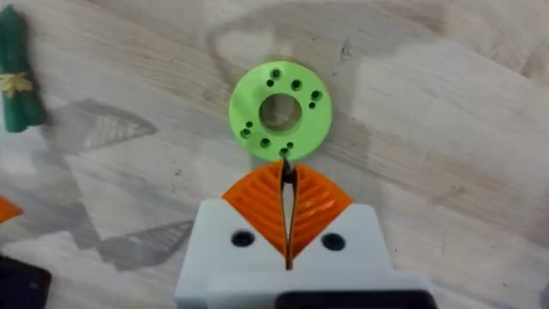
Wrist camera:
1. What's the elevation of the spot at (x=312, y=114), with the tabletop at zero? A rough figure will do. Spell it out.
Nineteen millimetres
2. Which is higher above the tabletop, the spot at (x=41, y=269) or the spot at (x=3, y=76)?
The spot at (x=3, y=76)
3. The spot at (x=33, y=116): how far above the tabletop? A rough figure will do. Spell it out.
Sixteen millimetres
